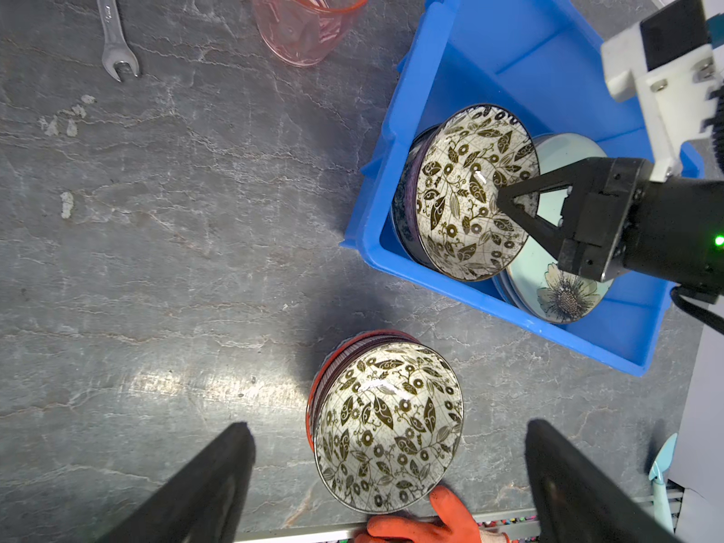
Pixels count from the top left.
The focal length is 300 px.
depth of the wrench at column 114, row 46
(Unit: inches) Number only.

8.7

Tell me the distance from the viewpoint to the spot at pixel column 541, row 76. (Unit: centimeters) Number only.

29.1

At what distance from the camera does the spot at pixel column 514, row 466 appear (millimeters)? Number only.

400

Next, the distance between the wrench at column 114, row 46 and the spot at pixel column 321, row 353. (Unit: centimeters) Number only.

26.5

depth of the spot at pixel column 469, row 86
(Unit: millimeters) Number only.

314

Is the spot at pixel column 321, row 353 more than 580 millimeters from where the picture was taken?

no

